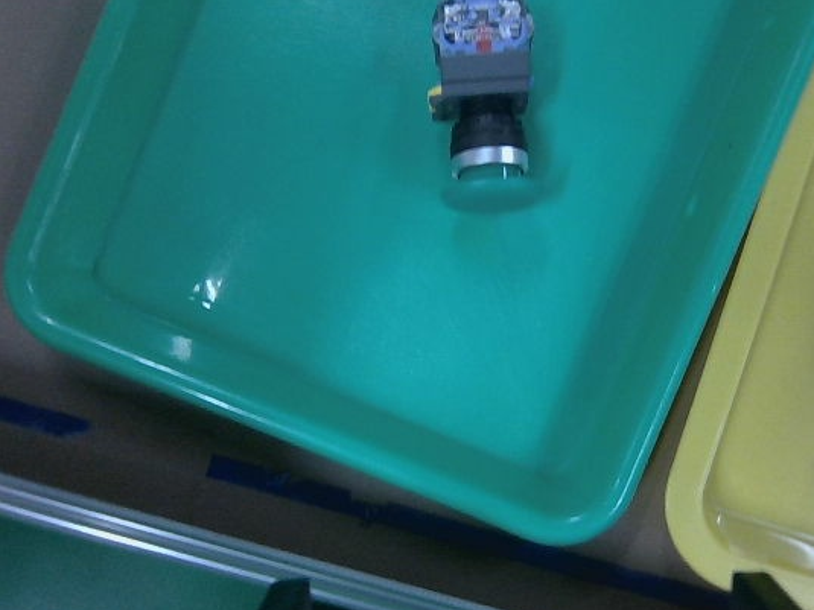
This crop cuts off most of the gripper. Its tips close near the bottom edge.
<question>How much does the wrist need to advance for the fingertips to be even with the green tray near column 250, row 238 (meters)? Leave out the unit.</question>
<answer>0.134</answer>
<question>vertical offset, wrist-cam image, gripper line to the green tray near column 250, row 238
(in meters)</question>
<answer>up by 0.083</answer>
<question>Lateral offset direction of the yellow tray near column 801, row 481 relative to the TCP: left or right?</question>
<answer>right</answer>
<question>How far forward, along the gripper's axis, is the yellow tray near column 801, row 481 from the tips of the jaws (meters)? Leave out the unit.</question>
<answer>0.134</answer>
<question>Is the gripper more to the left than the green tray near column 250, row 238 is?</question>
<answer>No</answer>
